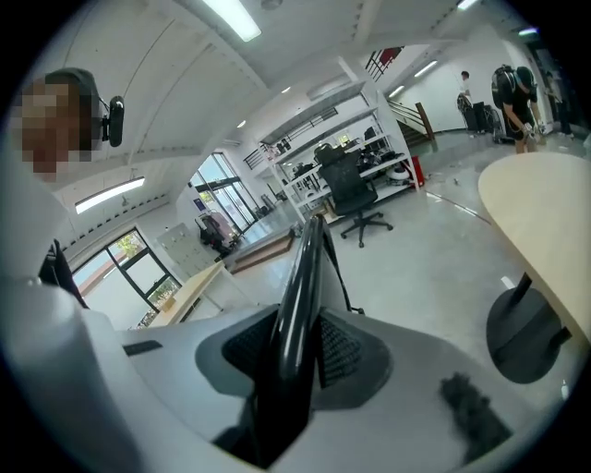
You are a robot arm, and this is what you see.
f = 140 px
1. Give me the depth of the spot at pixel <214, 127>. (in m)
Roughly 2.109 m from the viewpoint.
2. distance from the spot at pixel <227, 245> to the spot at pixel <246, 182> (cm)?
The distance is about 483.5 cm.
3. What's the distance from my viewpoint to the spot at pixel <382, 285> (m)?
Its depth is about 1.019 m.
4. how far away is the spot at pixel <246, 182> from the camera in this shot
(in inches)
That's 295.5 in.
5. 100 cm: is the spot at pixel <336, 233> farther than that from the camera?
yes
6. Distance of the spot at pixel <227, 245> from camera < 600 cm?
yes
